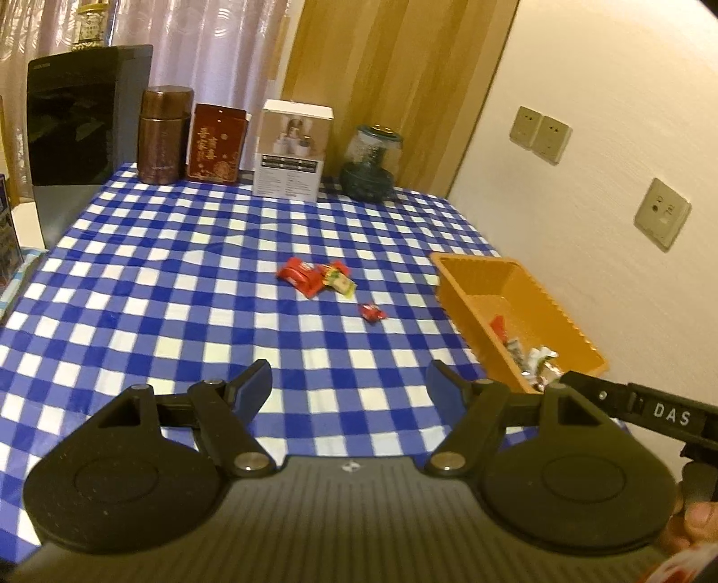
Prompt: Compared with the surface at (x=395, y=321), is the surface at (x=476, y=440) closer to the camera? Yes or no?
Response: yes

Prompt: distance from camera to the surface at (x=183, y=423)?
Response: 8.4 cm

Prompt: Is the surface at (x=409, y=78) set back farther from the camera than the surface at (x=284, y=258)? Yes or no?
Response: yes

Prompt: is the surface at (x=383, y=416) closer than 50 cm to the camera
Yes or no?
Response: yes

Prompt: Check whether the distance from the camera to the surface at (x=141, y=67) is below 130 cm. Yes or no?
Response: yes

